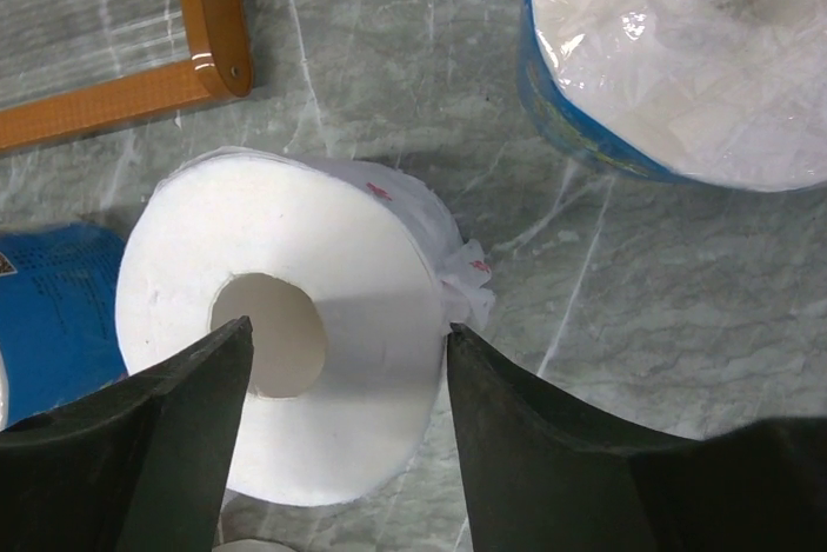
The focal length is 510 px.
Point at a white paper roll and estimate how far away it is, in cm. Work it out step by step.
Location: (317, 246)
Edge pixels: (133, 230), (435, 396)
Span in pixels = √((435 - 133)² + (396 - 230)²) = 345 px
Actual span ≈ 10.6 cm
Depth = focal length × actual span / span in pixels = 510 × 10.6 / 345 = 15.7 cm
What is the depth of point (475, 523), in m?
0.109
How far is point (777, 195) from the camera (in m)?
0.212
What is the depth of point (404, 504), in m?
0.280
